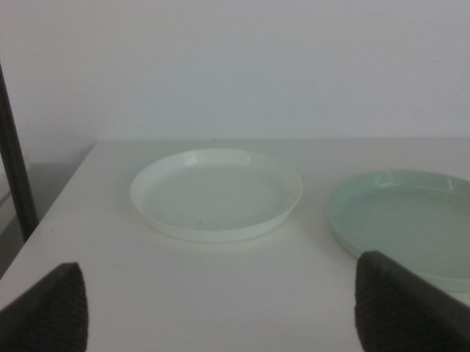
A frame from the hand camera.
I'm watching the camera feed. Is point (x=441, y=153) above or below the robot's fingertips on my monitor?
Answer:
In the photo, point (x=441, y=153) is above the robot's fingertips.
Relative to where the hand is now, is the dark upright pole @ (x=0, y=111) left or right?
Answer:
Easy: left.
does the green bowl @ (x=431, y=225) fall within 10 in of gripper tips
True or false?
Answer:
False.
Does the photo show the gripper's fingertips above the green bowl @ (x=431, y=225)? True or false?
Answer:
False.
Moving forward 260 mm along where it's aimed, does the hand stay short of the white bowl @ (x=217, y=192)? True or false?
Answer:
True.
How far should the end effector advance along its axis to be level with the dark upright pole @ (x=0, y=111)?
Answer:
Around 12.3 in forward.
